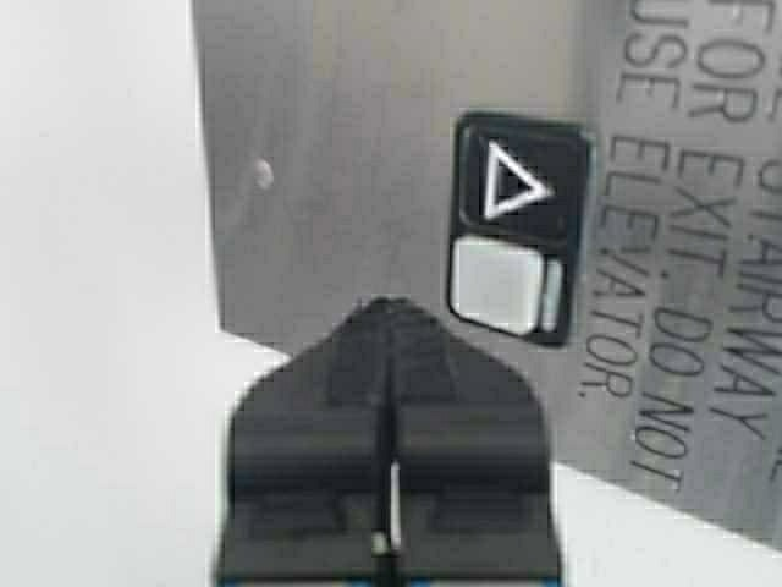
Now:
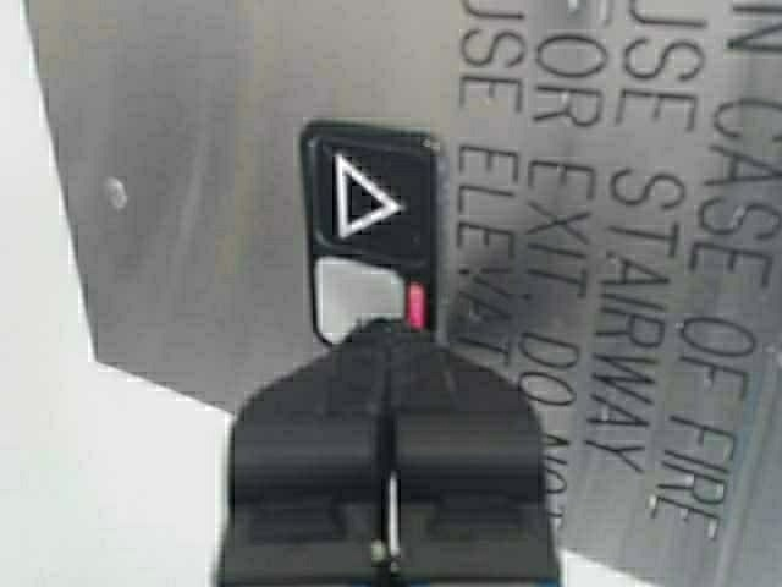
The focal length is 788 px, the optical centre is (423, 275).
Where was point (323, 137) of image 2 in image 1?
[478, 127]
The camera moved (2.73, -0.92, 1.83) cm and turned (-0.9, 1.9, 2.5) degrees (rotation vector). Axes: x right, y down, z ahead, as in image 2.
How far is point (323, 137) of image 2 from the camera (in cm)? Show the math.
Same point in image 1: (478, 127)
Lens distortion: small
Without the rotation = (478, 127) rotated by (0.9, -1.9, -2.5) degrees = (445, 113)
Parallax in x = 445 - 323 = 122 px
Pixels from centre = 445 - 423 = 22 px
Depth = (focal length * move right - pixels from centre * move ahead) / parallax = (788 * 2.73 - 22 * 1.83) / 122 = (2151.24 - 40.26) / 122 = 2110.98 / 122 = 17.3 cm
